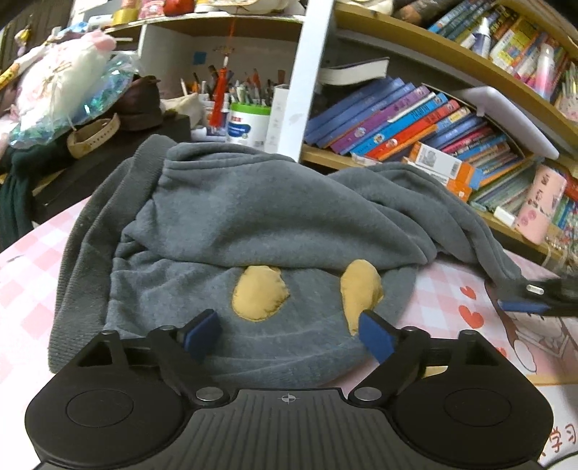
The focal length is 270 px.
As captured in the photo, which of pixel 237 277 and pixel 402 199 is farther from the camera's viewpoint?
pixel 402 199

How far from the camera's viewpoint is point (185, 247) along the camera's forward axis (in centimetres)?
17.8

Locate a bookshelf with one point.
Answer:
[385,23]

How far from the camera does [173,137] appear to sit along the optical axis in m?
0.43

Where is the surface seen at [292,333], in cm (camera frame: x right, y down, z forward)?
(0.1, 4.8, 15.1)

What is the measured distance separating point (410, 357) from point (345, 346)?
71 mm

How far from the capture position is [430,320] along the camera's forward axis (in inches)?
8.23

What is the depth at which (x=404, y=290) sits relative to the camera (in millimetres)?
205

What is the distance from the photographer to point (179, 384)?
6.3 cm

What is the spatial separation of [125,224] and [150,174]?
0.04 m

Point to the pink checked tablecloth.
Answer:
(32, 267)

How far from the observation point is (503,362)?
0.06 metres

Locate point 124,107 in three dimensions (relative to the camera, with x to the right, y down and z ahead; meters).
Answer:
(-0.267, -0.230, 0.332)

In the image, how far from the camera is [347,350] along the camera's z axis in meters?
0.14

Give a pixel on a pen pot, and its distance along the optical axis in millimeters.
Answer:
(249,122), 483 millimeters

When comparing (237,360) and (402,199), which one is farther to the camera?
(402,199)

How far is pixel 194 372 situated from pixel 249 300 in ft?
0.32

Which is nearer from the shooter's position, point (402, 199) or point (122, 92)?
point (402, 199)

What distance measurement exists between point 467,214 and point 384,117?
29.6cm

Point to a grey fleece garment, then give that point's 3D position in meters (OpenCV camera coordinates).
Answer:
(252, 224), at (-0.026, -0.018, 0.188)

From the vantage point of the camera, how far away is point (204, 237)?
0.18m

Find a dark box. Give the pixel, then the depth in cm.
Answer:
[108, 162], 30.3 cm
